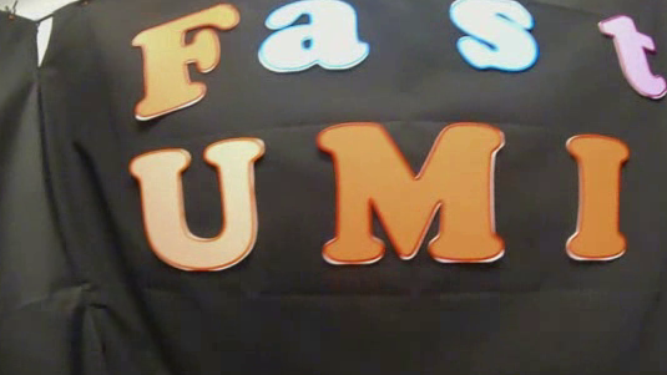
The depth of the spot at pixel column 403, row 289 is 83.9 cm.
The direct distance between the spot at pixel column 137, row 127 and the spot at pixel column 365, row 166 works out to 58.3 cm.
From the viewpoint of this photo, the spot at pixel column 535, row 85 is 86.0 cm away.
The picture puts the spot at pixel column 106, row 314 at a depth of 93.0 cm.
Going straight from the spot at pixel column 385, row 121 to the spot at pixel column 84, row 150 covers 78.6 cm.
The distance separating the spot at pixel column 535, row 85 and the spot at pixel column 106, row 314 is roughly 127.0 cm.
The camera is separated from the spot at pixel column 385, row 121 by 88.3 cm.
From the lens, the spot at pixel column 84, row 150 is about 98.0 cm away.
